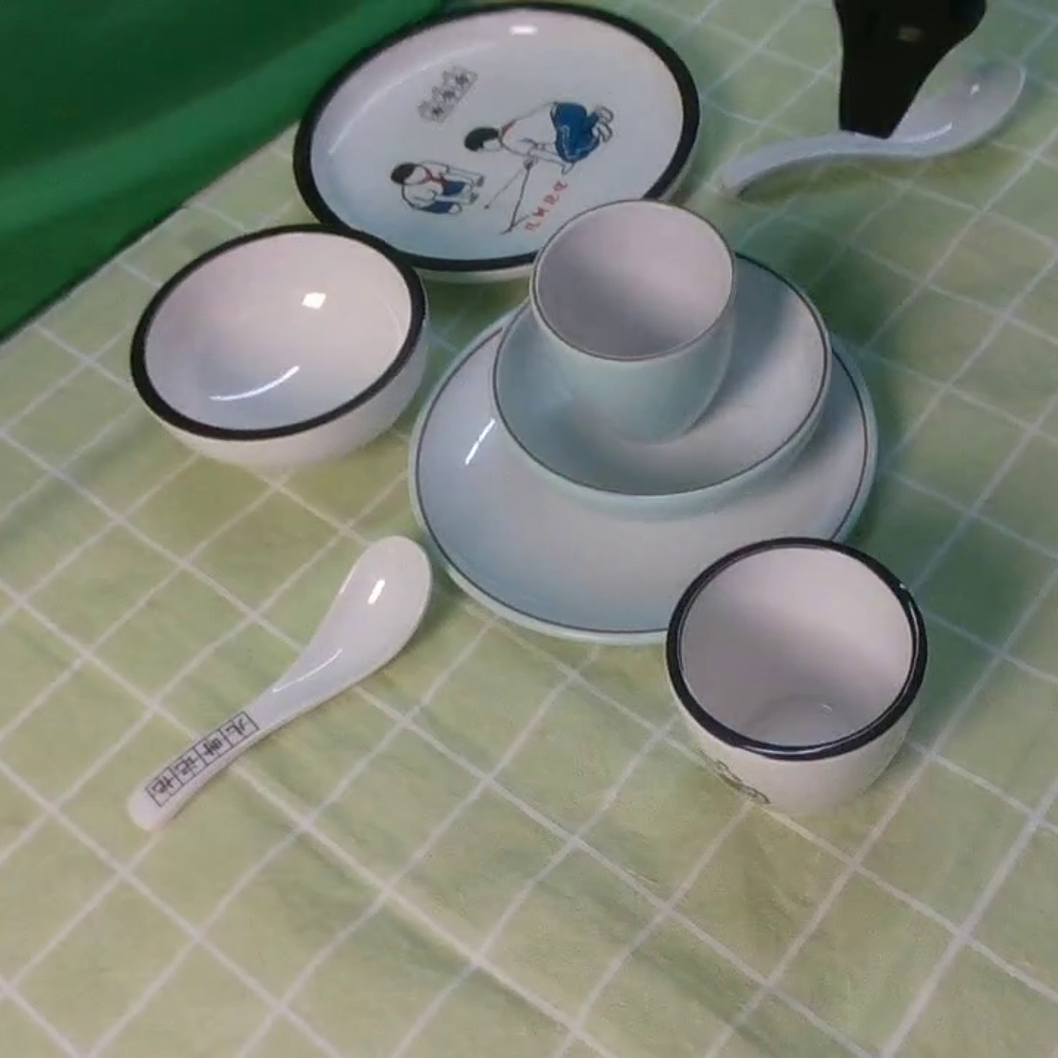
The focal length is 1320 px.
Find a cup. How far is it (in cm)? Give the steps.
Position in the image: (632, 269)
Edges: (621, 434), (640, 200)
Apparent size = √((640 - 621)² + (434 - 200)²) = 235 px
Physical size ≈ 8.5 cm
Depth = focal length × physical size / apparent size = 1320 × 8.5 / 235 = 47.7 cm
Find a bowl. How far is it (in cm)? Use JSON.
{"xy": [279, 362], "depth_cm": 54.6}
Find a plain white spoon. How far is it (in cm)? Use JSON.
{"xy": [378, 607], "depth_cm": 48.0}
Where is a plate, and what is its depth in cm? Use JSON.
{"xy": [509, 119], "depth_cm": 65.1}
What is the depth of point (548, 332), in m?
0.45
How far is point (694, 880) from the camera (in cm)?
43.0
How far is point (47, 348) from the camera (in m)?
0.59
